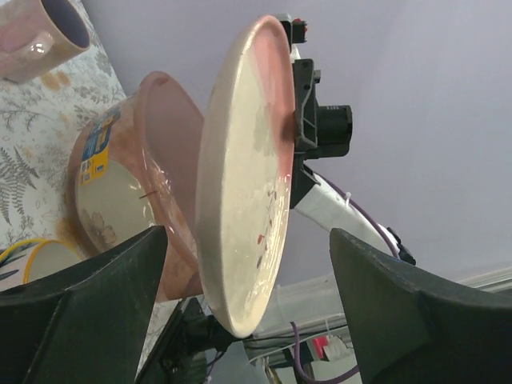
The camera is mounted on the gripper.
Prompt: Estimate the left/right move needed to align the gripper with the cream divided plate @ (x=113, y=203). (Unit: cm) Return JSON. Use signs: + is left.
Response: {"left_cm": 18.3}

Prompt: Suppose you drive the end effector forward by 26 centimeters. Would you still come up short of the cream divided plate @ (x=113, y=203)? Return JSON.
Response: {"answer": false}

